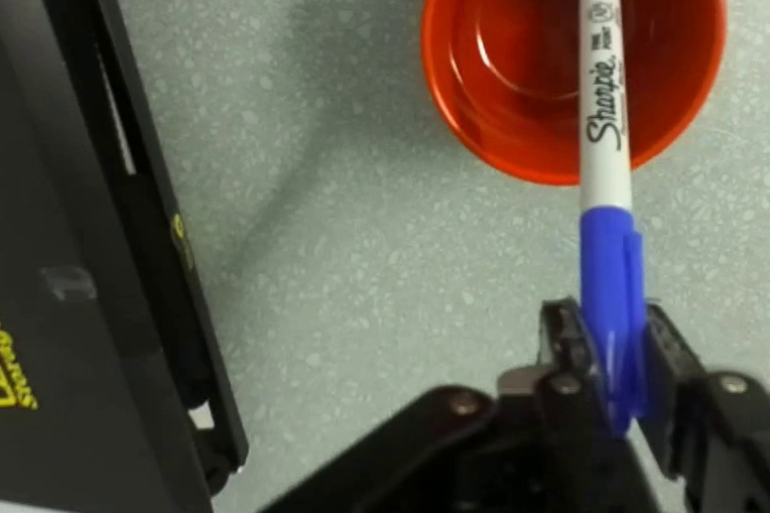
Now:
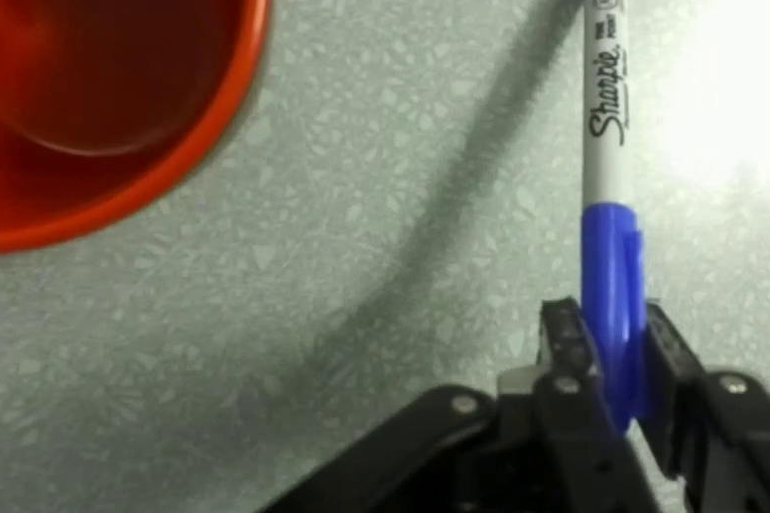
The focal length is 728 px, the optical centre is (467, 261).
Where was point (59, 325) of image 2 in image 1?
[532, 196]
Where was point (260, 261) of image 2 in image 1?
hidden
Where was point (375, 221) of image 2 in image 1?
[722, 111]
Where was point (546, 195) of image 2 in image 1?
out of view
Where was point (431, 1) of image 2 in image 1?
out of view
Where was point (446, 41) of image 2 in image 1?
out of view
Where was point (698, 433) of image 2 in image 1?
on the gripper
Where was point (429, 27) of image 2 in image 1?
out of view
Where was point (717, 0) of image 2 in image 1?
out of view
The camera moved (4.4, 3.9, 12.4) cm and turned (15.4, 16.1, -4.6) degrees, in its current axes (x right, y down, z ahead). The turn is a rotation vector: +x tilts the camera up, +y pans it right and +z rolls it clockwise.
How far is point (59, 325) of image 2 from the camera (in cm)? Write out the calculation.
Same point in image 1: (532, 196)
Lens distortion: small
With the camera's turn undone = (532, 196) rotated by (-15.4, -16.1, 4.6) degrees = (321, 392)
Disparity in x = 321 - 59 = 262 px
Pixels from centre = 321 - 467 = -146 px
Depth = (focal length * move right - pixels from centre * move ahead) / disparity = (728 * 4.4 - (-146) * 12.4) / 262 = (3203.2 - (-1810.4)) / 262 = 5013.6 / 262 = 19.1 cm
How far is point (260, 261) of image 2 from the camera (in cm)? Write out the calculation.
Same point in image 1: hidden, so can't triangulate
Depth by eye ~ 20.0 cm
